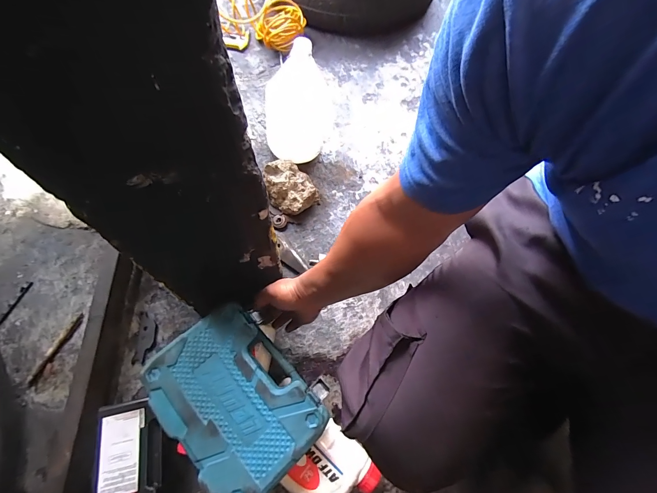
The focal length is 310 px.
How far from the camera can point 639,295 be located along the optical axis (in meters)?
0.26

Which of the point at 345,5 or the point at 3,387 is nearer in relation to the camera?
the point at 3,387

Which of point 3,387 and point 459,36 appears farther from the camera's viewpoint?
point 3,387

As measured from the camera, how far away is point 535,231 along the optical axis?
355 mm

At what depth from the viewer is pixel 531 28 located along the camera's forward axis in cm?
14.6

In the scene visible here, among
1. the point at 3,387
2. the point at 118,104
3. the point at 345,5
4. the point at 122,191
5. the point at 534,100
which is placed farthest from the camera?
the point at 345,5

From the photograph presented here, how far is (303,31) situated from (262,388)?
112.3cm

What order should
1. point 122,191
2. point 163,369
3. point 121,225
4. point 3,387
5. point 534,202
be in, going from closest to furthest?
point 122,191 → point 121,225 → point 534,202 → point 163,369 → point 3,387

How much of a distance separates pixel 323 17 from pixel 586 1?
1.18 m

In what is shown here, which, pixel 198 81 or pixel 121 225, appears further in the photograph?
pixel 121 225

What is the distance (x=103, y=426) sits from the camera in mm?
501

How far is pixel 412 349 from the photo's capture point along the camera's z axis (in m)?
0.33

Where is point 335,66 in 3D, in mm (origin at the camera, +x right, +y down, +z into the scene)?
(23, -609, 1048)

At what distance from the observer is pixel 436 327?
12.94 inches

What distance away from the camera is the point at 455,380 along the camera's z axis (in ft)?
1.01

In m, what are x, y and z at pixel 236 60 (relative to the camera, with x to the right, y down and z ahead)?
(-0.301, -0.610, 1.012)

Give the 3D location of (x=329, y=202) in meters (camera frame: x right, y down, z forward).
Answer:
(0.003, -0.114, 0.803)

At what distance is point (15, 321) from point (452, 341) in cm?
81.7

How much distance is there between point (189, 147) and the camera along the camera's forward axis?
0.29 metres

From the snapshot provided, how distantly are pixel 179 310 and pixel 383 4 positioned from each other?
1.12m

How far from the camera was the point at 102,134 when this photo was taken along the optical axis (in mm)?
244

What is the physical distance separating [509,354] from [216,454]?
0.42 meters
